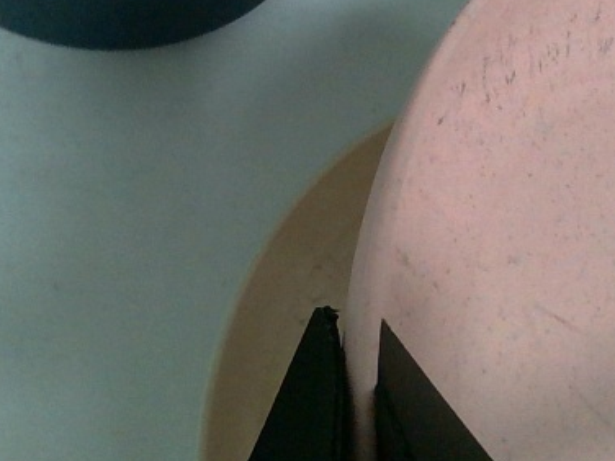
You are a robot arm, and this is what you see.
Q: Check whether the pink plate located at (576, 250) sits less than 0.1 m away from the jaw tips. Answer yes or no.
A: Yes
